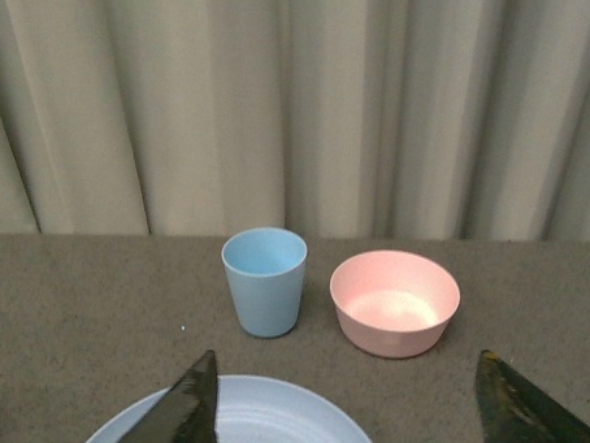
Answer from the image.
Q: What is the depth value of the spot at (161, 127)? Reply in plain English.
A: About 0.585 metres.
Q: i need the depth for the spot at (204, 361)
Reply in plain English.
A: Depth: 0.094 metres.
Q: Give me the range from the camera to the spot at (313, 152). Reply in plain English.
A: Roughly 0.608 metres from the viewpoint.
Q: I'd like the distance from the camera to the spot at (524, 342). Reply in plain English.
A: The spot at (524, 342) sits about 0.474 metres away.
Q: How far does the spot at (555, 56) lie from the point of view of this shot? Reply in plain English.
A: I'd say 0.539 metres.
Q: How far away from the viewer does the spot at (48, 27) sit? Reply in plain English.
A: Around 0.512 metres.
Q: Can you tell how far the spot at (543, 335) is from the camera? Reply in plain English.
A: 0.481 metres, roughly.
